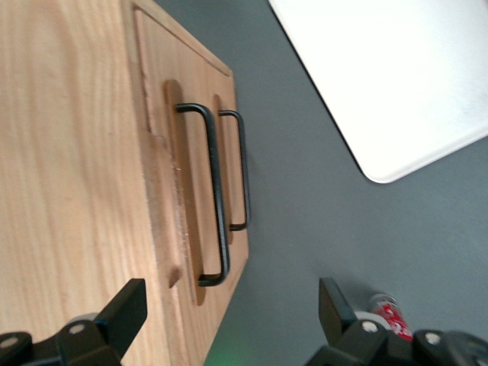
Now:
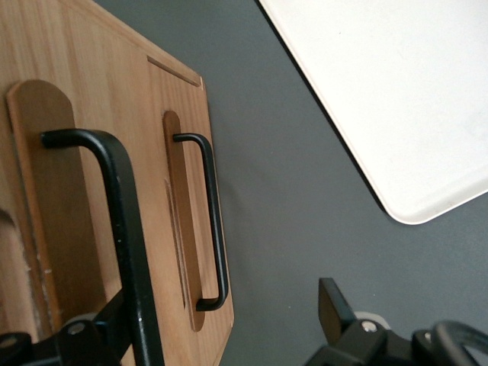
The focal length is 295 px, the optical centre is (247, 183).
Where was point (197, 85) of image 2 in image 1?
[228, 75]
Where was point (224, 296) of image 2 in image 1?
[247, 222]
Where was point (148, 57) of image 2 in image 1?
[205, 59]
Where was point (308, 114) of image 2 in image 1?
[309, 100]
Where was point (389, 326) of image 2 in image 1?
[362, 259]
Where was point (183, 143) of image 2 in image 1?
[223, 117]
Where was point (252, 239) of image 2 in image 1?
[263, 192]
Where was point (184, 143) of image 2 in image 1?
[223, 117]
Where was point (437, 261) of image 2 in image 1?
[399, 211]
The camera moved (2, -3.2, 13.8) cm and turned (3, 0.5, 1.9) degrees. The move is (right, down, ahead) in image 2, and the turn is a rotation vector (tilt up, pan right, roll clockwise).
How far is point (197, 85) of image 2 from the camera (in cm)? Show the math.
Same point in image 1: (228, 75)
Lens distortion: small
With the camera's turn undone = (228, 75) rotated by (-3, -0.5, -1.9) degrees = (223, 93)
Disparity in x = 223 - 197 = 26 px
Pixels from centre = 223 - 247 = -24 px
Depth = (focal length × move right - pixels from centre × move ahead) / disparity = (295 × 2 - (-24) × 13.8) / 26 = (590 - (-331.2)) / 26 = 921.2 / 26 = 35.4 cm
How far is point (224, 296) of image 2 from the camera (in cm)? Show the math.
Same point in image 1: (247, 222)
Lens distortion: small
With the camera's turn undone = (247, 222) rotated by (-3, -0.5, -1.9) degrees = (246, 238)
Disparity in y = 238 - 296 = -58 px
Pixels from centre = 238 - 183 = 55 px
Depth = (focal length × move down - pixels from centre × move ahead) / disparity = (295 × (-3.2) - 55 × 13.8) / (-58) = (-944 - 759) / (-58) = -1703 / (-58) = 29.4 cm
